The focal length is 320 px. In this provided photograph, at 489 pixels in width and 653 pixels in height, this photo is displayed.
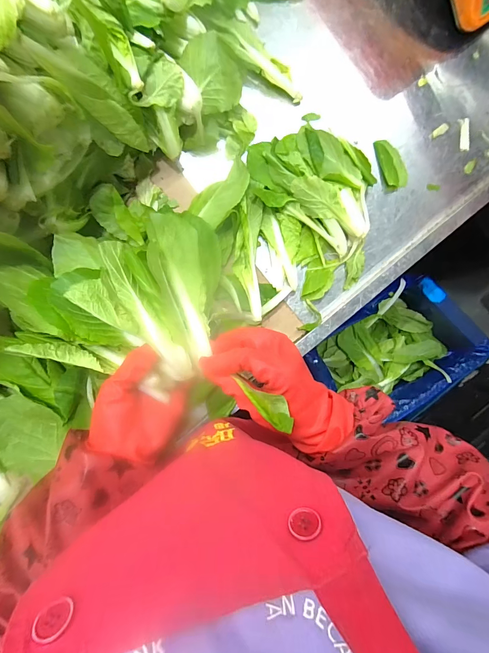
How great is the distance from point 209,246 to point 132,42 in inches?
8.12

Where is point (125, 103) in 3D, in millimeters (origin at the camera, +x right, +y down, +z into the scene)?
(-118, -221, 320)

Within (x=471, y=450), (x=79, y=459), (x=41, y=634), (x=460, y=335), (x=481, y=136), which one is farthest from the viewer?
(x=460, y=335)

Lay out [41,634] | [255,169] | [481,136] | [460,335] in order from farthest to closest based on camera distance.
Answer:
[460,335], [481,136], [255,169], [41,634]

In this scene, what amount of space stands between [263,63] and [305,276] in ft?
0.886

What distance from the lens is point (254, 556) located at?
179 mm

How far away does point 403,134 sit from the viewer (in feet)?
1.442

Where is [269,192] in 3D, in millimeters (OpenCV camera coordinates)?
(30, -165, 398)

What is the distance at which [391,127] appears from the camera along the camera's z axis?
441 mm

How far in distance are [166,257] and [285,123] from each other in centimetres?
25.5

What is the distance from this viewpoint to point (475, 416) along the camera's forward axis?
935 mm

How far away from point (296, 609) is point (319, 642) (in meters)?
0.016

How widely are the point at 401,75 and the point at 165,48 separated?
31.5cm

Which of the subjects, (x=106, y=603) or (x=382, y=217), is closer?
(x=106, y=603)

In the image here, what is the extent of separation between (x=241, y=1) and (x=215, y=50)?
11.3 centimetres

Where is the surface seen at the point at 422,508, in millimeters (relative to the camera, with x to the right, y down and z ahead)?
(144, 146, 260)

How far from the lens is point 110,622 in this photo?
0.534ft

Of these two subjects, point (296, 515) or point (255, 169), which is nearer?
point (296, 515)

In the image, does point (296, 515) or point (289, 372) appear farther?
point (289, 372)

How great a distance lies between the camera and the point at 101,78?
0.287 m

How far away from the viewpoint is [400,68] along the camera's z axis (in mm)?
439

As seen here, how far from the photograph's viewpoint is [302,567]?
0.170 meters

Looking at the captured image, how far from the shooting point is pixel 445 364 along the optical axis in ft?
2.255
